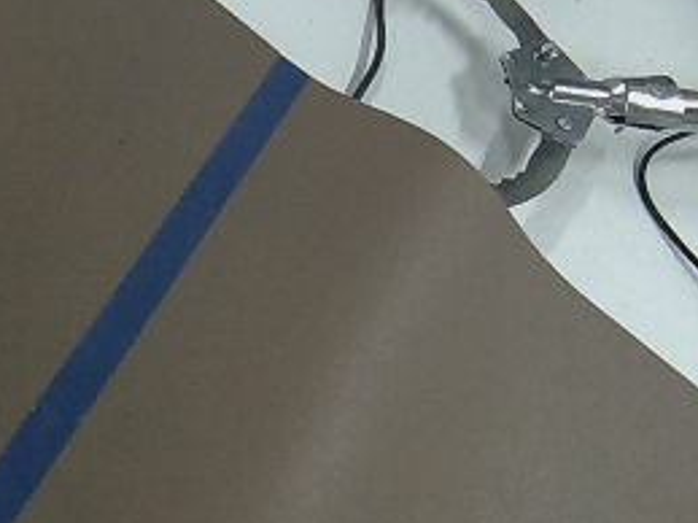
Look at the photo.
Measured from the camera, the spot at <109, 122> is 30.3 cm away.
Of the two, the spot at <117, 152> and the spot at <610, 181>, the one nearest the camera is the spot at <117, 152>.
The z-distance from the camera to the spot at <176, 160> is 30.9 cm.
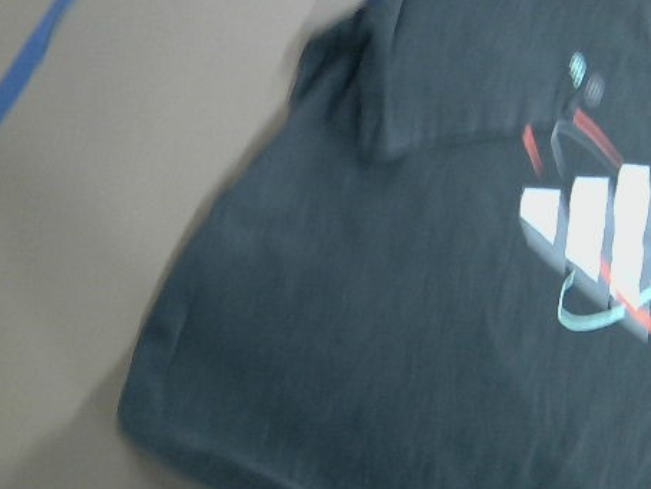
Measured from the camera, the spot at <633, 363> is 49.3 cm away.
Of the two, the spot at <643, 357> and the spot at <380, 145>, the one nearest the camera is the spot at <380, 145>.
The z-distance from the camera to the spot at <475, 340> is 41.3 cm.
